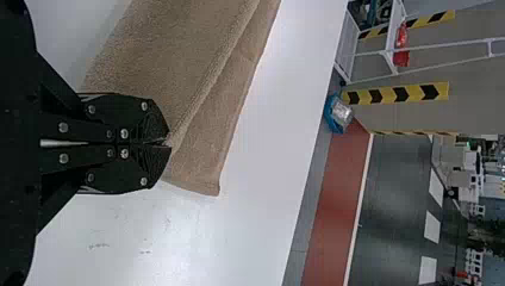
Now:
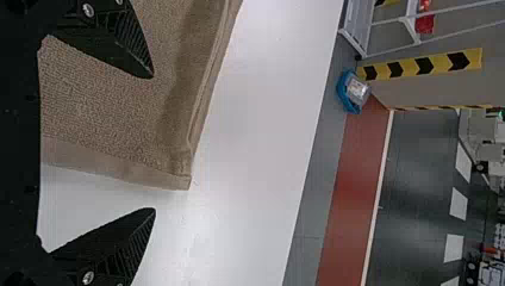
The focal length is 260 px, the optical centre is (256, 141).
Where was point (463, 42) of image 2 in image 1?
[434, 75]
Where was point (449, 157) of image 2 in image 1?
[423, 182]
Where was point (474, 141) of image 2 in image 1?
[446, 167]
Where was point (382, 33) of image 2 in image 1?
[364, 64]
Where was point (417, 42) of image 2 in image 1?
[394, 73]
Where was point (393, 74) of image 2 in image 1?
[374, 100]
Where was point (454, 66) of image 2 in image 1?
[426, 96]
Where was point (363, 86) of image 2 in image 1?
[347, 109]
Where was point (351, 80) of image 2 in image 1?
[336, 103]
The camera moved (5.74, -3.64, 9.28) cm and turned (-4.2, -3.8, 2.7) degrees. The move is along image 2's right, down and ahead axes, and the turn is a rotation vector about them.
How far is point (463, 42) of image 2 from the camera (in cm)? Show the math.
In image 1: (434, 75)
Lens distortion: small
Without the rotation = (434, 75) rotated by (4.2, 3.8, -2.7) degrees = (461, 41)
Parallax in x = 461 − 463 = -2 px, too small to triangulate
Depth ≈ 161.9 cm
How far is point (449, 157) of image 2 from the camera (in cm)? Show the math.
In image 1: (423, 182)
Lens distortion: small
Without the rotation = (423, 182) rotated by (4.2, 3.8, -2.7) degrees = (448, 156)
Parallax in x = 448 − 449 = -1 px, too small to triangulate
Depth ≈ 475.2 cm
